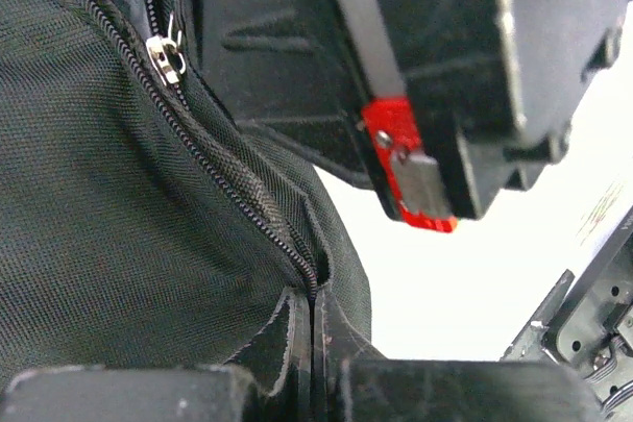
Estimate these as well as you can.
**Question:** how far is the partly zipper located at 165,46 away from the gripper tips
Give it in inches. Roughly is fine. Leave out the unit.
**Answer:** 4

